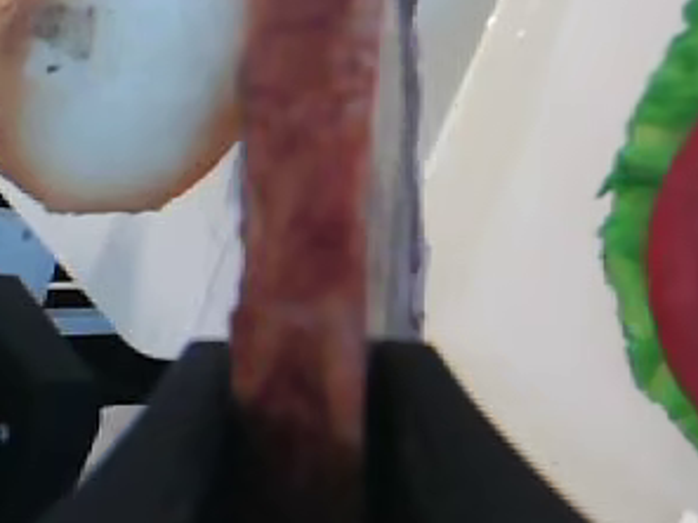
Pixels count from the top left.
Give me the depth of the dark brown meat patty @ (310,239).
Answer: About 100 mm
the point at (494,316) vs the point at (326,392), which is further away
Answer: The point at (494,316)
Measure the point at (411,455) to the dark brown meat patty @ (310,239), straight line.
Answer: About 20 mm
